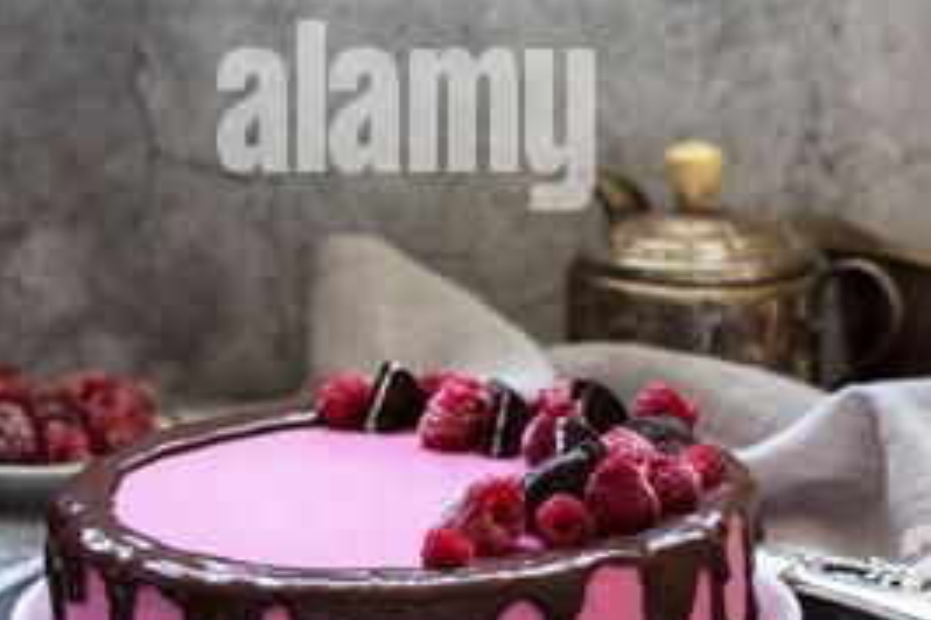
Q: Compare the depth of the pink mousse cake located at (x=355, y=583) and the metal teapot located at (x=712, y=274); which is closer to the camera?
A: pink mousse cake
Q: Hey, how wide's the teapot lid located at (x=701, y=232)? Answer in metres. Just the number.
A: 0.08
